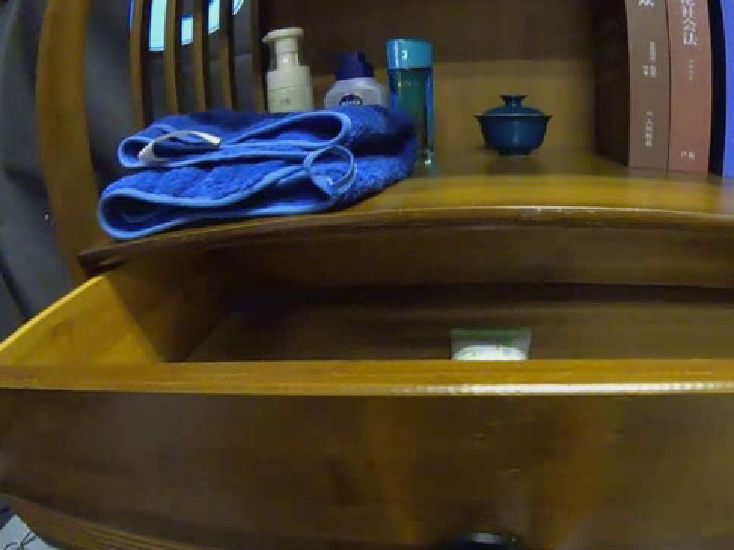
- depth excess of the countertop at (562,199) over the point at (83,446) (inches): 4
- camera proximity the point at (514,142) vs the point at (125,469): point at (125,469)
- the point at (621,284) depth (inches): 14
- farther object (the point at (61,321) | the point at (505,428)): point at (61,321)
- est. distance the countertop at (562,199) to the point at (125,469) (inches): 9
